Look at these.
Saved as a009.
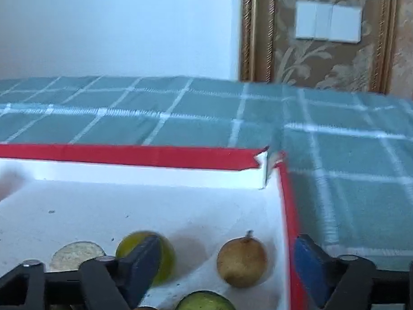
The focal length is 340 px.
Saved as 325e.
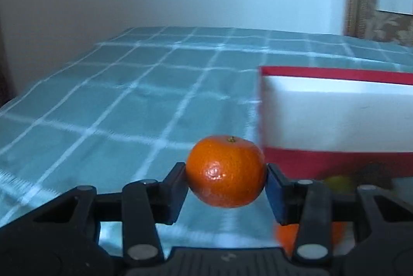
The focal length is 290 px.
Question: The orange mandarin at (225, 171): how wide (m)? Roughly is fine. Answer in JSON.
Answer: {"value_m": 0.04}

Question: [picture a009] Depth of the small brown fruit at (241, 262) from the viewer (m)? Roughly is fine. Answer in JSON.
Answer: {"value_m": 0.18}

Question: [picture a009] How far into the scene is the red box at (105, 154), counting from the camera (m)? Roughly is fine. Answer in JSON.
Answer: {"value_m": 0.27}

